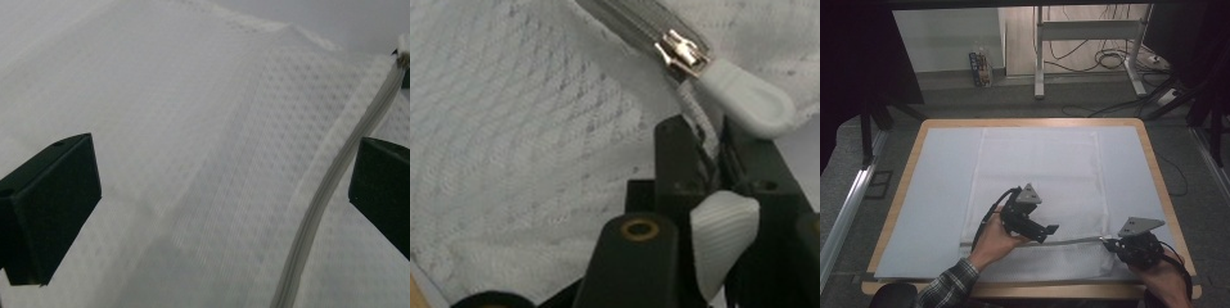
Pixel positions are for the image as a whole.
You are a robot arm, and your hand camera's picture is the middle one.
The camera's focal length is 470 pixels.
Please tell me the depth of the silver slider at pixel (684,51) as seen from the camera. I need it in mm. 95 mm
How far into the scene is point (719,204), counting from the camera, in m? 0.074 m
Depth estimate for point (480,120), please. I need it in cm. 14.7 cm
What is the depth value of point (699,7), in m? 0.116 m
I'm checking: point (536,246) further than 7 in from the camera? No
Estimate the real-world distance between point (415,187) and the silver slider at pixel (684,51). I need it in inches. 3.6 in
